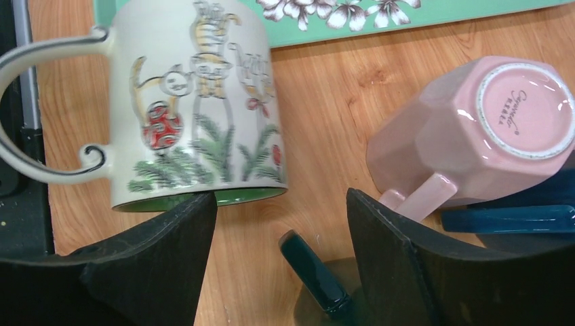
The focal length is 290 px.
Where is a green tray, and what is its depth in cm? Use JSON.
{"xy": [384, 15], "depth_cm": 26.3}
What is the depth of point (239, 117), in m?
0.150
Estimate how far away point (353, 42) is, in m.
0.262
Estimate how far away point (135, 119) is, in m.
0.143
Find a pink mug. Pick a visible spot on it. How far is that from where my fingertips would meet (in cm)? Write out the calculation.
Where the fingertips would meet: at (272, 196), depth ≈ 14.9 cm
Pink mug: at (474, 142), depth ≈ 13.3 cm
Ahead = object depth - fingertip depth = 13.3 - 14.9 = -1.6 cm
Right of the fingertips ≈ 9.3 cm
Down from the fingertips ≈ -2.6 cm
Straight-line distance = sqrt(ahead^2 + right^2 + down^2) = sqrt((-1.6)^2 + 9.3^2 + (-2.6)^2) = 9.8 cm
